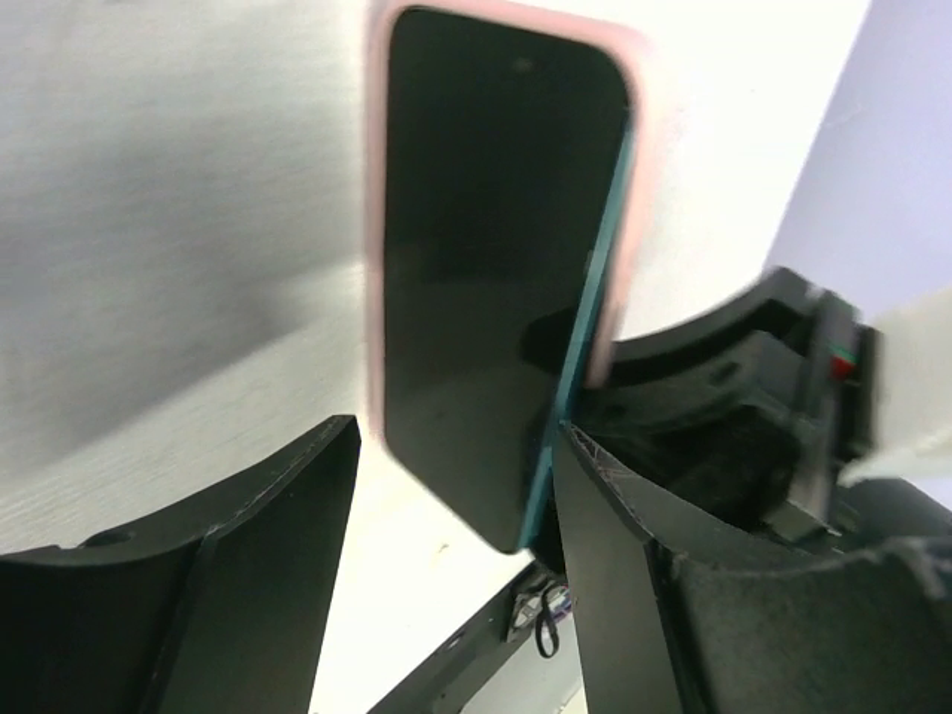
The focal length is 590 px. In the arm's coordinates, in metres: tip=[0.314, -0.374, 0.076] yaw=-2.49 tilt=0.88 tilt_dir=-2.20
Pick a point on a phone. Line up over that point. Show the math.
Phone: at (510, 112)
Going straight down, the gripper lands at: (318, 343)
Error right in the picture: about 0.031 m
Error up in the picture: about 0.070 m
Picture right, in the arm's axes = (cos(yaw), sin(yaw)) = (cos(-2.49), sin(-2.49)) = (-0.795, -0.606)
Picture up, in the arm's axes = (-sin(yaw), cos(yaw)) = (0.606, -0.795)
Move = error right * picture right + error up * picture up = 0.031 * (-0.795, -0.606) + 0.070 * (0.606, -0.795) = (0.018, -0.074) m
Target = tip + move = (0.314, -0.374) + (0.018, -0.074) = (0.332, -0.448) m
Distance to move = sqrt(0.018^2 + (-0.074)^2) = 0.076 m
Lined up before the move (within 0.02 m)? 0.076 >= 0.02, so no
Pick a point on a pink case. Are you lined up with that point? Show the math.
Pink case: at (616, 40)
Going straight down, the gripper lands at: (318, 343)
Error right in the picture: about 0.035 m
Error up in the picture: about 0.086 m
Picture right, in the arm's axes = (cos(yaw), sin(yaw)) = (cos(-2.49), sin(-2.49)) = (-0.795, -0.606)
Picture up, in the arm's axes = (-sin(yaw), cos(yaw)) = (0.606, -0.795)
Move = error right * picture right + error up * picture up = 0.035 * (-0.795, -0.606) + 0.086 * (0.606, -0.795) = (0.024, -0.090) m
Target = tip + move = (0.314, -0.374) + (0.024, -0.090) = (0.338, -0.464) m
Distance to move = sqrt(0.024^2 + (-0.090)^2) = 0.093 m
Lined up (within 0.02 m)? 0.093 >= 0.02, so no
